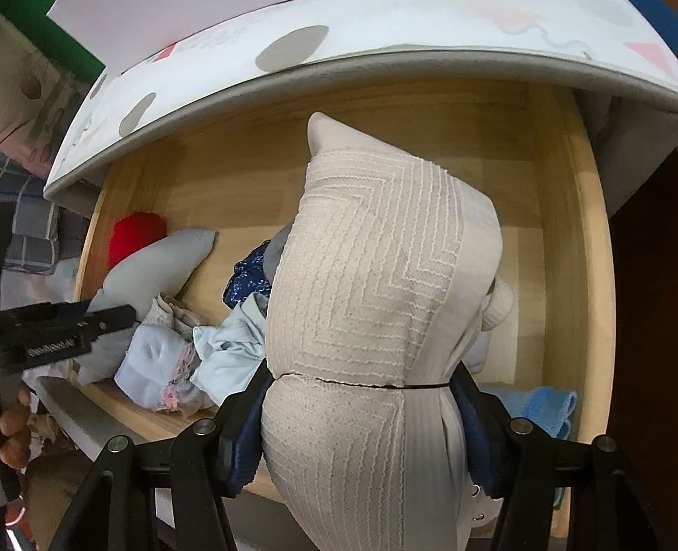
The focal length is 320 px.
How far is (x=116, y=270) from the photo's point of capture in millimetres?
233

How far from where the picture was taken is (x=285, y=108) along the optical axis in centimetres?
28.4

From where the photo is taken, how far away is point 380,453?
0.068 metres

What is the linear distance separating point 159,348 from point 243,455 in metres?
0.178

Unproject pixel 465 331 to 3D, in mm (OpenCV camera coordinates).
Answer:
(36, 16, 84)

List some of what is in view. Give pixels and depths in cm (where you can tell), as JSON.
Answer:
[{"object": "drawer", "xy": [572, 242]}, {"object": "blue cloth", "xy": [546, 405]}, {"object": "beige chevron-textured roll", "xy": [377, 272], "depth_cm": 8.0}]

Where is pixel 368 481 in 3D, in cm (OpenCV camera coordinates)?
(0.7, 5.1, 6.6)

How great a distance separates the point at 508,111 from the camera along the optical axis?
214 mm

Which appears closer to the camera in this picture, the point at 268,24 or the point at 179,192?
the point at 268,24

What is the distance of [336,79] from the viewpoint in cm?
10.3

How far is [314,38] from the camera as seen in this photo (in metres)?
0.101

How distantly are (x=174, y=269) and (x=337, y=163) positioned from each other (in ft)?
0.729

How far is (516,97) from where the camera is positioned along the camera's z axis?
0.203 metres

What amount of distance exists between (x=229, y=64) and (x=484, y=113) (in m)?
0.206

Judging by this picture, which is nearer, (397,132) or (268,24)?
(268,24)

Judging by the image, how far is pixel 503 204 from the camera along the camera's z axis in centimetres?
19.8

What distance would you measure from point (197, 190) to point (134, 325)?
15.6 centimetres

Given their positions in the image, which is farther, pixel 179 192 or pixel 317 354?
pixel 179 192
